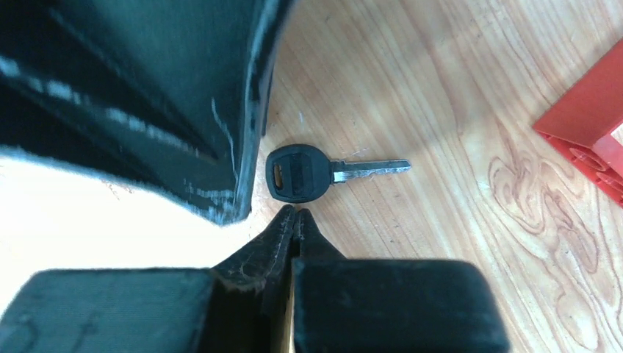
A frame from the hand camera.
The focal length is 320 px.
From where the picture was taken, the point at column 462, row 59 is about 125 mm away.
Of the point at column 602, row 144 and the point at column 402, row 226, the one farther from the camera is the point at column 402, row 226.
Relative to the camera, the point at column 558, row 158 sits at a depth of 136 mm.
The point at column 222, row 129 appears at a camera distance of 76 mm.
